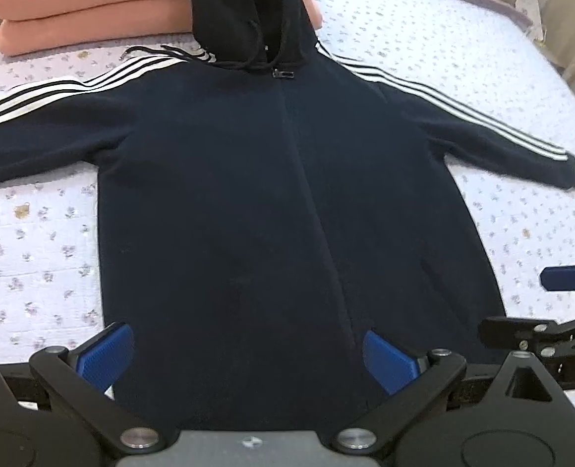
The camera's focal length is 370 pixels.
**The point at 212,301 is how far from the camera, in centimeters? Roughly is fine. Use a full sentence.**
From where the picture was taken, the point at 212,301 is about 37 cm away.

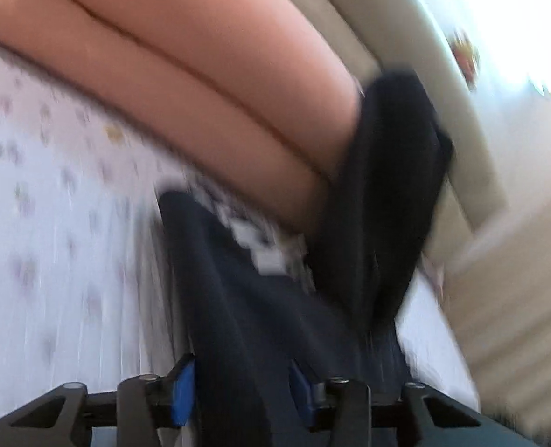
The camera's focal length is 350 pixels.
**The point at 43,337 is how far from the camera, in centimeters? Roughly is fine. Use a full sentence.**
From where the picture was taken, the point at 43,337 is about 11 cm away.

